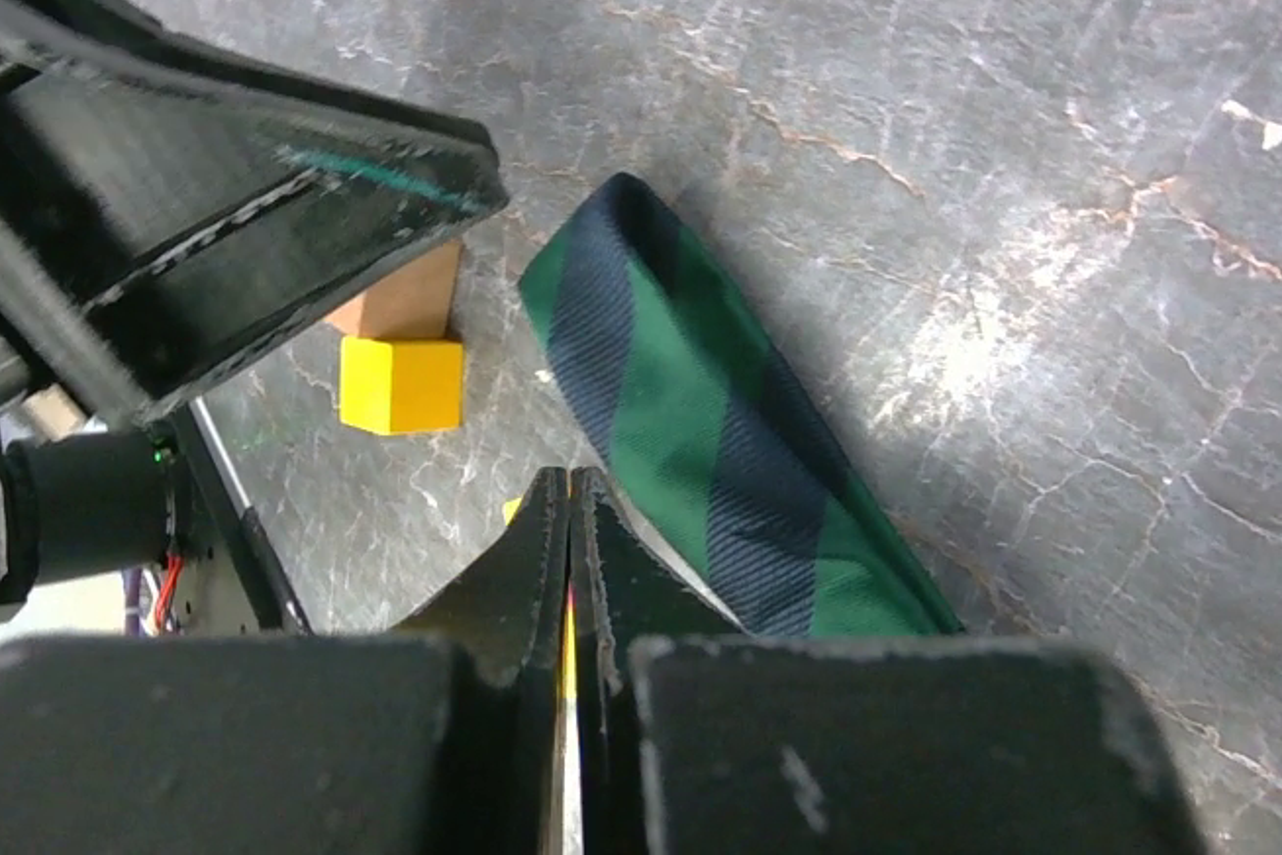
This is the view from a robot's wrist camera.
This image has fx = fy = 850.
Prompt: Suppose the frame were flipped horizontally; would the yellow block near (402, 375) then be rightward of the dark green-and-navy plaid fabric necktie?
Response: yes

Prompt: When rendering a z-buffer whose values increase with distance from the camera, which has the larger value, the dark green-and-navy plaid fabric necktie or the yellow block near (402, 375)?
Response: the yellow block

Prompt: To start with the rightmost of the two items in the image, which should the arm pick up, the dark green-and-navy plaid fabric necktie or the yellow block near (402, 375)?
Response: the dark green-and-navy plaid fabric necktie

Prompt: If the two objects were actually the same size, which would look smaller in the image, the yellow block near (402, 375) or the dark green-and-navy plaid fabric necktie?
Response: the yellow block

